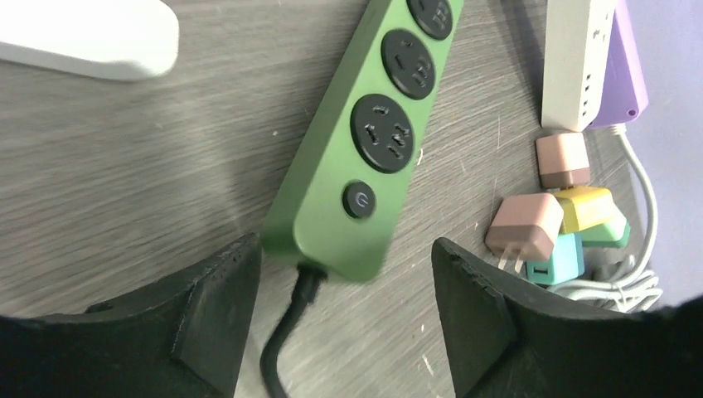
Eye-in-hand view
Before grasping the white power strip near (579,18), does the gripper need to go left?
no
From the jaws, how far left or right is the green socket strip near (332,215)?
Measured sideways from the fingers, the position of the green socket strip near (332,215) is 5 mm to the left.
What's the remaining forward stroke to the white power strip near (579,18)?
Looking down the gripper's axis, the fingertips are behind the white power strip near (579,18) by 187 mm.
